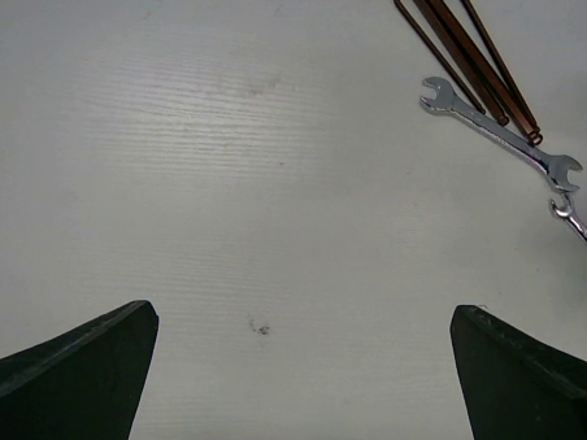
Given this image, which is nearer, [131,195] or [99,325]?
[99,325]

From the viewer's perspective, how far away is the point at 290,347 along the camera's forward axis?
0.385 metres

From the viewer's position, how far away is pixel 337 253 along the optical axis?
0.395 meters

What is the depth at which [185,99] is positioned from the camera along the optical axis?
39.8 cm

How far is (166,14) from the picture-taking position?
40.3 cm

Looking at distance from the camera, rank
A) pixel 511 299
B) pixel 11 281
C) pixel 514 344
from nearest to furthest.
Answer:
pixel 514 344, pixel 11 281, pixel 511 299

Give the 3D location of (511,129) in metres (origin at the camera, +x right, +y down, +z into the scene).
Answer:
(0.181, -0.075, 0.417)

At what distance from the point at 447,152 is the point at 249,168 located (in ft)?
0.521

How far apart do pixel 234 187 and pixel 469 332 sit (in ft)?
0.933

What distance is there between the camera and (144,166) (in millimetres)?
390

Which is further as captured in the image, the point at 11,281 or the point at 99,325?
the point at 11,281

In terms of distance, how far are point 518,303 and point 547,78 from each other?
0.190m

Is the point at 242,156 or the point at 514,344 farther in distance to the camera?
the point at 242,156

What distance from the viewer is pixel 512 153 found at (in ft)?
1.357

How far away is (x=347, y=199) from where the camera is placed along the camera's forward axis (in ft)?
1.311

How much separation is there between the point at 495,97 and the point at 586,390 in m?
0.378

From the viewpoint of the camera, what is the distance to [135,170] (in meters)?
0.389

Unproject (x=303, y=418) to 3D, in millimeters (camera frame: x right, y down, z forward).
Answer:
(8, 153, 380)

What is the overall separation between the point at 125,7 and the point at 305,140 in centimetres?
16.9

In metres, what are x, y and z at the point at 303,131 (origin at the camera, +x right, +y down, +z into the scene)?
(0.008, -0.068, 0.402)

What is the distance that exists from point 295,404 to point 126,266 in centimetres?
16.4

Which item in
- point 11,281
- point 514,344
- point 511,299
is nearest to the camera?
point 514,344

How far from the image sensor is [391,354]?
1.279ft
